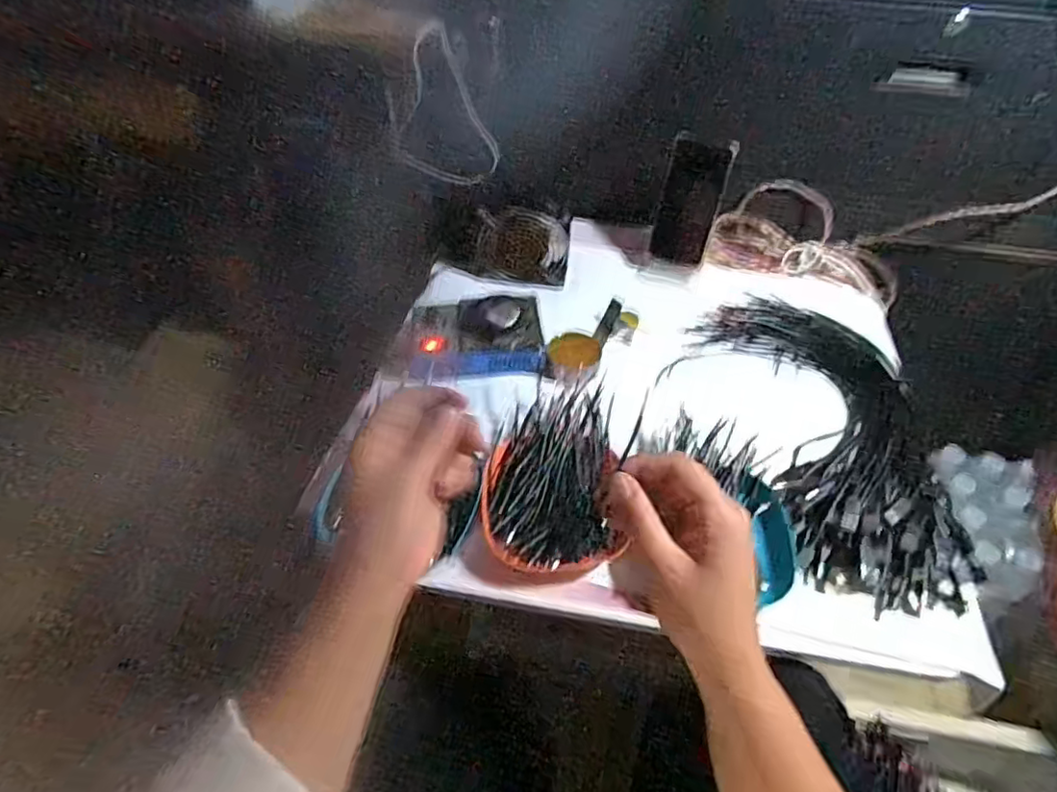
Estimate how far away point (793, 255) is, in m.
0.789
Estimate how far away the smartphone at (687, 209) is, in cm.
82.2
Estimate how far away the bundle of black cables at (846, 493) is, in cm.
66.1
